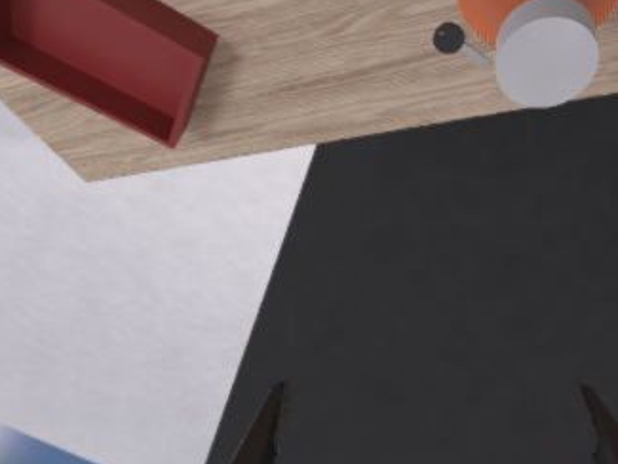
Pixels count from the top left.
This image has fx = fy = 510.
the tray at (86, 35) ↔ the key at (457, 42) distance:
282 millimetres
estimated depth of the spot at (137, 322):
2405 millimetres
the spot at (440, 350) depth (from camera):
655 millimetres
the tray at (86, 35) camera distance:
432 millimetres
